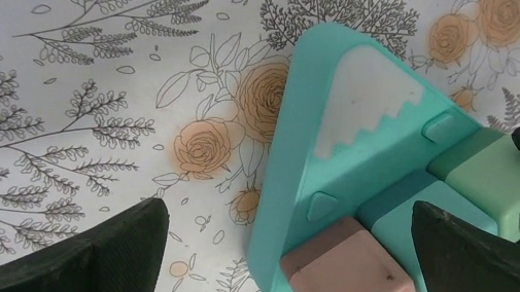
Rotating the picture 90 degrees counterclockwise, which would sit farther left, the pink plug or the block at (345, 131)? the block
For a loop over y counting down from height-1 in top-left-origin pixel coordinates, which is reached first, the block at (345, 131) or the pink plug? the pink plug
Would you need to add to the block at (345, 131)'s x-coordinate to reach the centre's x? no
